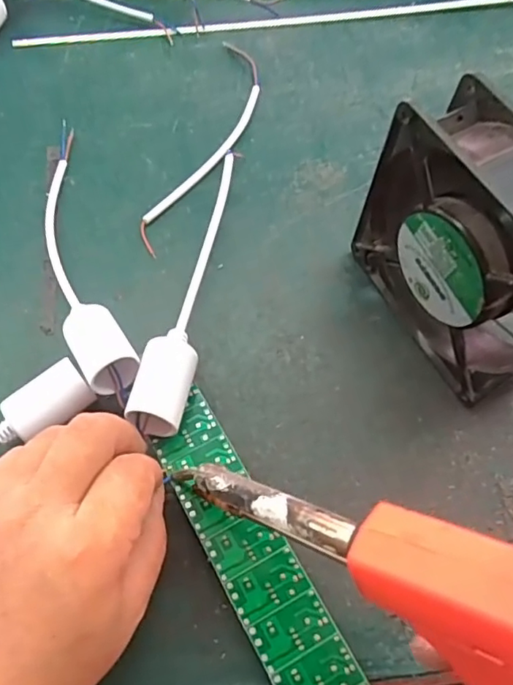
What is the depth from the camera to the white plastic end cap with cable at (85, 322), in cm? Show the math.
Opposite edges: (64, 121), (123, 406)
True size across the view ≈ 17.6 cm
Size in pixels = √((123 - 64)² + (406 - 121)²) = 291 px
Focal length ≈ 560 px
Distance from the camera = focal length · true size / size in pixels = 560 · 17.6 / 291 = 33.9 cm
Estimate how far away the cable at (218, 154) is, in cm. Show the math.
Opposite edges: (247, 53), (153, 257)
True size across the view ≈ 16.0 cm
Size in pixels = √((247 - 153)² + (257 - 53)²) = 225 px
Distance from the camera = focal length · true size / size in pixels = 560 · 16.0 / 225 = 39.8 cm
